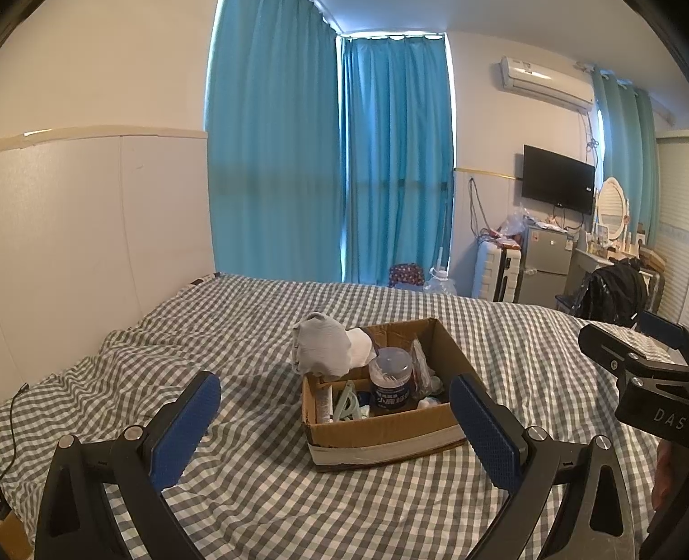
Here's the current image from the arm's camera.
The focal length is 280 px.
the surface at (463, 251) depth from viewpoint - 2.18 meters.
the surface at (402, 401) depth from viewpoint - 0.38 meters.
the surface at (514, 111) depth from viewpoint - 1.67 meters.
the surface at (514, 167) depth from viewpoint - 1.83 meters.
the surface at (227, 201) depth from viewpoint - 1.02 meters.
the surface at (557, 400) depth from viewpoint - 0.33 meters.
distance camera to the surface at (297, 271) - 1.66 meters.
